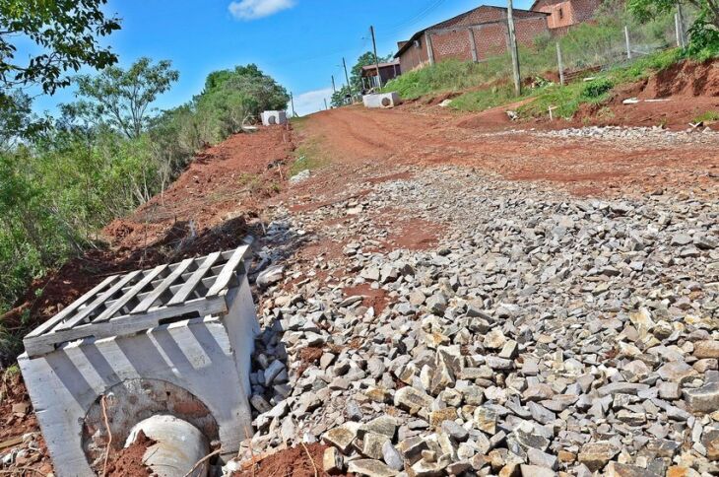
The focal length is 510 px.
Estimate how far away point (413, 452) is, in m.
2.744
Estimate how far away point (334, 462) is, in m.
2.865
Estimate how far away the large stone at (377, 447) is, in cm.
287.5
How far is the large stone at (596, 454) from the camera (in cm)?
253.9
